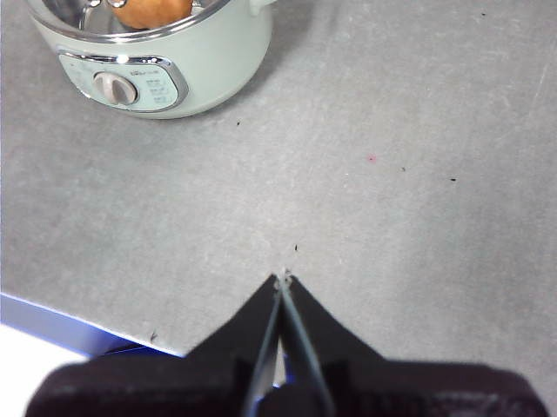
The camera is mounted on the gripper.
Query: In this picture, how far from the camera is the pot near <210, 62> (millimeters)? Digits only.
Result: 385
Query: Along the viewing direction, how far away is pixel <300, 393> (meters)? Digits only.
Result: 0.085
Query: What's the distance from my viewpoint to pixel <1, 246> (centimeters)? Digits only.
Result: 41.4
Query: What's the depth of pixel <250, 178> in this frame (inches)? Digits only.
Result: 17.2
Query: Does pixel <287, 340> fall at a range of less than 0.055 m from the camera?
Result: Nope.
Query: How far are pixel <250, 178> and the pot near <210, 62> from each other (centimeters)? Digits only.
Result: 12.7
